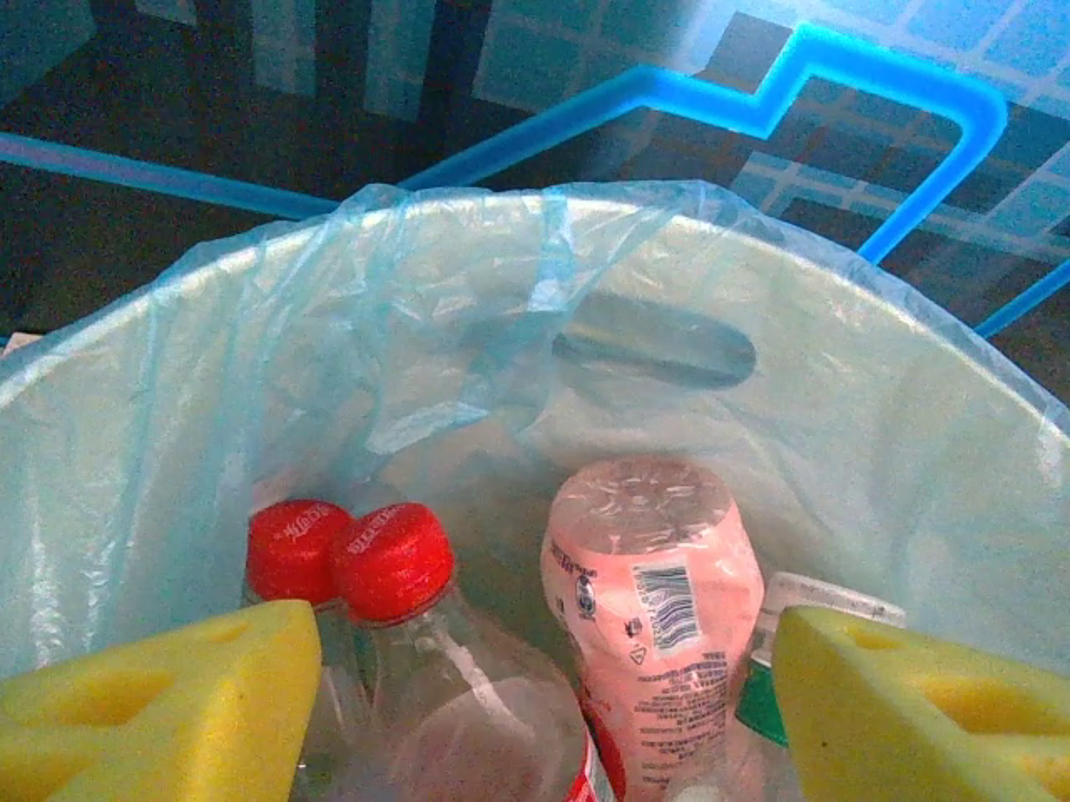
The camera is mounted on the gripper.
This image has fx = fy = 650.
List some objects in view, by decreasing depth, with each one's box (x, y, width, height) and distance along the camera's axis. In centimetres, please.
1. pink plastic bottle: [542, 456, 220, 346], 18.5 cm
2. clear blue plastic bag: [0, 182, 1070, 495], 16.7 cm

